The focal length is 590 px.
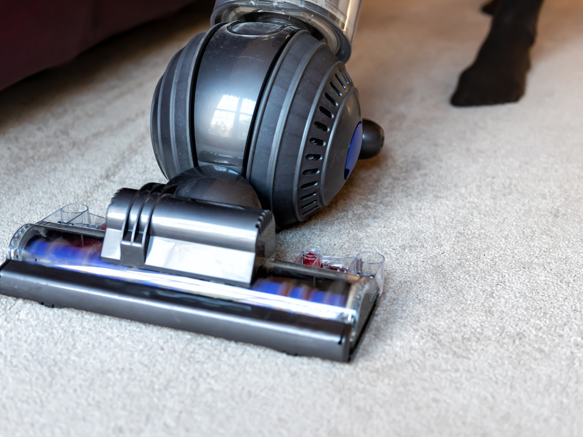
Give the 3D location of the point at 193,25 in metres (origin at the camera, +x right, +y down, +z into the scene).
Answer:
(-0.28, -0.55, 1.68)

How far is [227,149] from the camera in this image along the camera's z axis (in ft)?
2.24

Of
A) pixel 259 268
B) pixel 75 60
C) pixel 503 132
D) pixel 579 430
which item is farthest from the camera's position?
pixel 75 60

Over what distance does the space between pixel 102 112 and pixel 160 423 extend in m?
0.81

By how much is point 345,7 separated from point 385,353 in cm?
49

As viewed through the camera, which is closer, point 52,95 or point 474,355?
point 474,355

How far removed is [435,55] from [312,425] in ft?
4.08

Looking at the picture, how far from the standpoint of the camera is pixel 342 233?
813 mm

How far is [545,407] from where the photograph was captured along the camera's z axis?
537mm

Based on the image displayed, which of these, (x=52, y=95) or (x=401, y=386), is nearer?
(x=401, y=386)

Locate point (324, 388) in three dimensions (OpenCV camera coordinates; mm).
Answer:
(31, 160, 552)

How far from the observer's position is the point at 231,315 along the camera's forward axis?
22.7 inches

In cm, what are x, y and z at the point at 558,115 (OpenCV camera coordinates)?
(55, -21, 120)

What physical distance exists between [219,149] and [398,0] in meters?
1.57

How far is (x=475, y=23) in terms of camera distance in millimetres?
1803

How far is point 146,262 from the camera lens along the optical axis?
2.01ft

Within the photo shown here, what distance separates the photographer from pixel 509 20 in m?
1.37

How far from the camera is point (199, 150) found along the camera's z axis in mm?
699

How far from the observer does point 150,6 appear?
1.37m

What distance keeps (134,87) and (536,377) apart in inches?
40.6

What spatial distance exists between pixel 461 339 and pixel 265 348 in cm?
21

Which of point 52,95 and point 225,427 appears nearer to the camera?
point 225,427

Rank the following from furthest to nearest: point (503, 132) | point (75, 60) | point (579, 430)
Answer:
point (75, 60) → point (503, 132) → point (579, 430)
